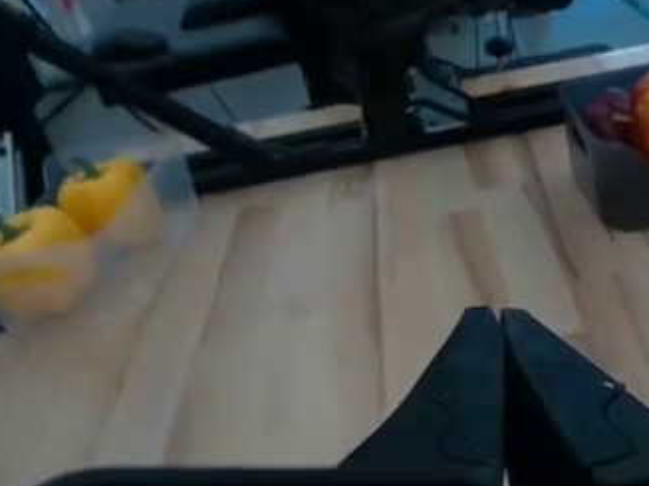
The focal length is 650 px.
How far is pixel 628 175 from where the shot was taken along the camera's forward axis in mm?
443

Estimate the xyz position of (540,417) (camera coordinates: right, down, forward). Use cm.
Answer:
(2.5, 2.0, 7.2)

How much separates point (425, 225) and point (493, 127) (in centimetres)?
17.1

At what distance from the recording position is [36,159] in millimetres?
693

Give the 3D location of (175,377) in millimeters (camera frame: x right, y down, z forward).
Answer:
(-100, 93, 473)

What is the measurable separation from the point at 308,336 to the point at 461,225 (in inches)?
6.43

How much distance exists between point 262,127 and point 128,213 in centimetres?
28.9

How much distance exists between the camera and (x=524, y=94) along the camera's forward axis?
27.24 inches

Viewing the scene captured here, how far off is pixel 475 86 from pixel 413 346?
419mm

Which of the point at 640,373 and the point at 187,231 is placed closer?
the point at 640,373

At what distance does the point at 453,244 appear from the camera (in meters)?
0.516

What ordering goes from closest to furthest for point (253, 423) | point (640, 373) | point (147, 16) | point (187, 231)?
point (640, 373) < point (253, 423) < point (187, 231) < point (147, 16)

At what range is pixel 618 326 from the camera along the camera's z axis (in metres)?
0.393

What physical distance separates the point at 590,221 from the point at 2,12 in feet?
1.809

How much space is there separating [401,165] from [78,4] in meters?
3.776

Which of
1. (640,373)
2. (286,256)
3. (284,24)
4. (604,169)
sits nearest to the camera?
(640,373)

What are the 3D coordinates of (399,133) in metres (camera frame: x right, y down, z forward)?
(0.079, -0.113, 0.665)

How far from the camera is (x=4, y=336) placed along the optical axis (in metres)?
0.576

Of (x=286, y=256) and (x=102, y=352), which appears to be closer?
(x=102, y=352)

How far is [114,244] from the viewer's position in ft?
1.827

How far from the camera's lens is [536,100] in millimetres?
673

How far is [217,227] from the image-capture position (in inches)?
25.31
